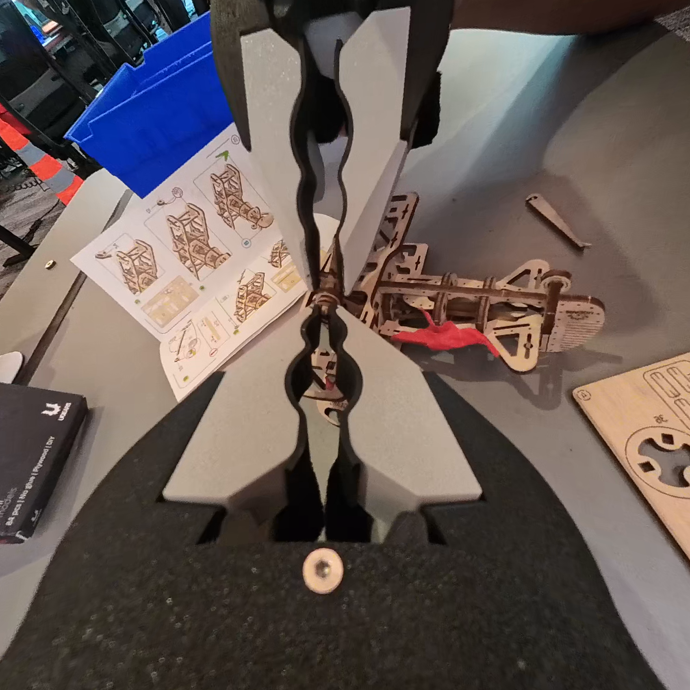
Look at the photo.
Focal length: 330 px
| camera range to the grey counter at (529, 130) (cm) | 24.8 |
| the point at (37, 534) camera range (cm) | 20.7 |
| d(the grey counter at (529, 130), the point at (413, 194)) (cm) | 14.2 |
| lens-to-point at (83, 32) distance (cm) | 218.2 |
